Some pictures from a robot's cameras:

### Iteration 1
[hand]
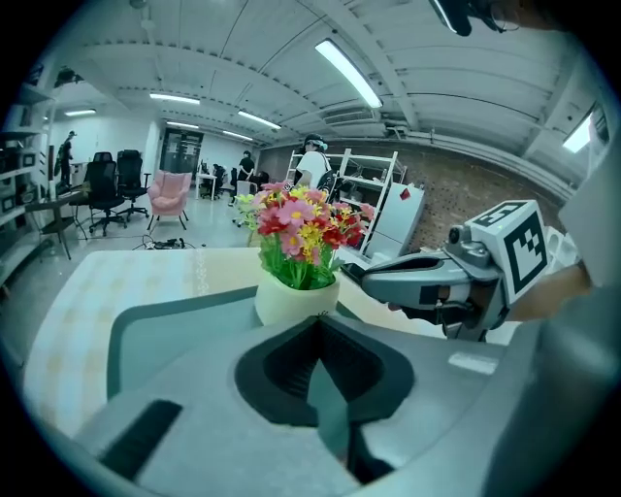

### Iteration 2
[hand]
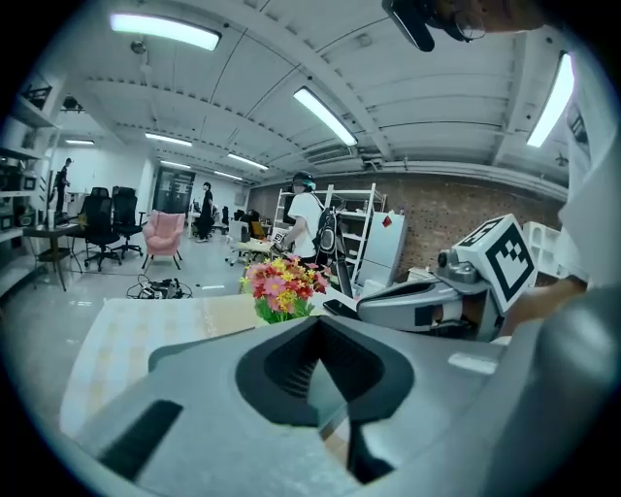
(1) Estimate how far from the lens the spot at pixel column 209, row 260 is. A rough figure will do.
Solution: 2.5 metres.
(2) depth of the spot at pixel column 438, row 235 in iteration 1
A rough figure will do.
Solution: 2.1 metres.
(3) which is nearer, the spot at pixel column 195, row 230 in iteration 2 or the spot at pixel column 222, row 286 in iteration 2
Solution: The spot at pixel column 222, row 286 in iteration 2.
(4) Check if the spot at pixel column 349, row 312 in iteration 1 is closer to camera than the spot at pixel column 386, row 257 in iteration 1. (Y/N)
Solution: Y.
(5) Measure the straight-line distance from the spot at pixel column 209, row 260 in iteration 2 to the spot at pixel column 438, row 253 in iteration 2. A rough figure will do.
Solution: 4.3 metres.
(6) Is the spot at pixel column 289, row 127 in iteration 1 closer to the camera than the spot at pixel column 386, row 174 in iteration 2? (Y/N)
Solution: N.
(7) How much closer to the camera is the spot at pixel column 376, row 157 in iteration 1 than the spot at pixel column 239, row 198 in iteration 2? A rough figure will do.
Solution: 3.0 metres.
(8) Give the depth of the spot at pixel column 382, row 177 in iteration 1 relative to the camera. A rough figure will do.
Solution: 2.2 metres.
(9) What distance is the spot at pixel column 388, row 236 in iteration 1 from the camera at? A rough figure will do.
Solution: 2.2 metres.
